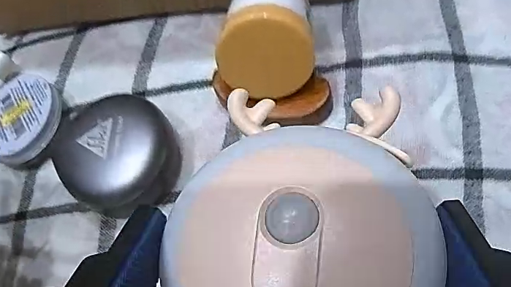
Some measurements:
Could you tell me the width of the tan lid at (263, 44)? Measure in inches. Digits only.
1.5
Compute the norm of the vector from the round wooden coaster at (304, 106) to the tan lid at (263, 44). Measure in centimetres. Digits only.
3.2
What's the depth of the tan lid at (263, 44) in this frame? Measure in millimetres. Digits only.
172
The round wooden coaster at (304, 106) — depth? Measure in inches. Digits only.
7.3
